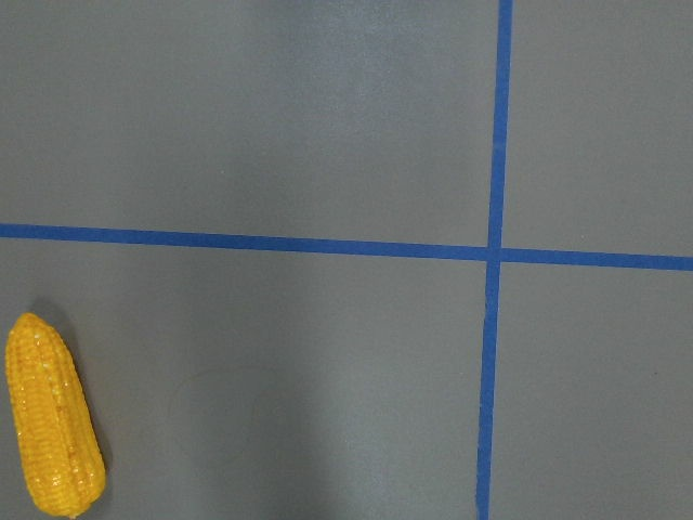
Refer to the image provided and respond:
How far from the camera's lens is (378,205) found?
35.6 centimetres

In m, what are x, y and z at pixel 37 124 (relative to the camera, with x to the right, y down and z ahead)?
(-0.222, -0.097, 0.358)

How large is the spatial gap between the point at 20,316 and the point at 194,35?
228mm

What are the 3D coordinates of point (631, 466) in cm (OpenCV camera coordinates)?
(20.4, 14.9, 35.7)

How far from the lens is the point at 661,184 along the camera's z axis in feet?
1.165

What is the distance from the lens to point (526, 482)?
0.357 metres

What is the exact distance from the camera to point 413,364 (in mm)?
356

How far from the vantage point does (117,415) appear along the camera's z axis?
0.357m

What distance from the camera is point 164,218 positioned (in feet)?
1.173

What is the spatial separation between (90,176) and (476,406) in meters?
0.322

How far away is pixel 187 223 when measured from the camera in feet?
1.172

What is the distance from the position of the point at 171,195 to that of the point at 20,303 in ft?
0.441

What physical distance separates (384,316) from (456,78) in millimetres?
177

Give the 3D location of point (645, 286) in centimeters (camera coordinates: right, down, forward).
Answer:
(21.3, 2.0, 35.6)

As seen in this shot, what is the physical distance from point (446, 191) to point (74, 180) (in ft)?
0.875

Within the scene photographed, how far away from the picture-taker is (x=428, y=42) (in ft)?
1.166

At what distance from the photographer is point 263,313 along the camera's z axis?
0.357 metres

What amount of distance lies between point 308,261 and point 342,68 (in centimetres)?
14.0
